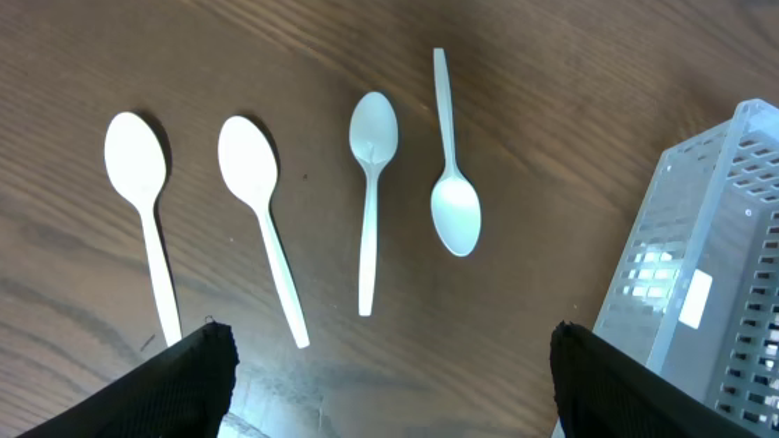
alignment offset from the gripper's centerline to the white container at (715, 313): Right 26.4 cm, then down 17.9 cm.
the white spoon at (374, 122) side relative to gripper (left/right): Left.
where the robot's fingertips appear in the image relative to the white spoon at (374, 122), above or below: Below.
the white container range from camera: 36.3 cm.
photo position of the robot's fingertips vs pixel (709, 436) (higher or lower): Higher.
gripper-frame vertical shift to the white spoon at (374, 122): Down 3.7 cm.
